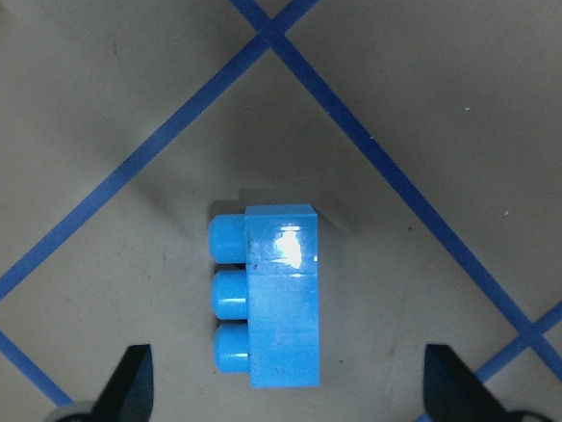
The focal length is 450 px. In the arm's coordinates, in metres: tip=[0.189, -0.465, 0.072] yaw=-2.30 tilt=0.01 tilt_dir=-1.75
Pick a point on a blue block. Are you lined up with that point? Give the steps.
Blue block: pixel (271, 294)
Going straight down, the gripper lands at: (280, 292)
Gap right in the image: about -0.004 m
Gap up in the image: about -0.001 m
Image right, in the arm's axes = (cos(yaw), sin(yaw)) = (cos(-2.30), sin(-2.30)) = (-0.666, -0.746)
Image up, in the arm's axes = (-sin(yaw), cos(yaw)) = (0.746, -0.666)
Move = gap right * image right + gap up * image up = -0.004 * (-0.666, -0.746) + (-0.001) * (0.746, -0.666) = (0.002, 0.004) m
New position = tip + move = (0.189, -0.465) + (0.002, 0.004) = (0.191, -0.461) m
Length of the move = sqrt(0.002^2 + 0.004^2) = 0.004 m
Lined up (within 0.02 m)? 0.004 < 0.02, so yes
